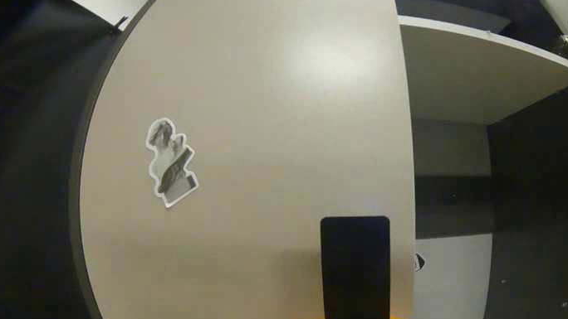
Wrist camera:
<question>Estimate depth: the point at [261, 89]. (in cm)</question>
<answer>15.9 cm</answer>
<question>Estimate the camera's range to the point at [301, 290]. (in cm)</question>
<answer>12.7 cm</answer>
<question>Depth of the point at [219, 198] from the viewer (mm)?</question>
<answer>146 mm</answer>
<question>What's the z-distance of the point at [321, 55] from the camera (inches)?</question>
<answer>6.3 in</answer>
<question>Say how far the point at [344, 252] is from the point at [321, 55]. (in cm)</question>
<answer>13.5 cm</answer>
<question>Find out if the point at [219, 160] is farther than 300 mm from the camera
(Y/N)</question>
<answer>N</answer>
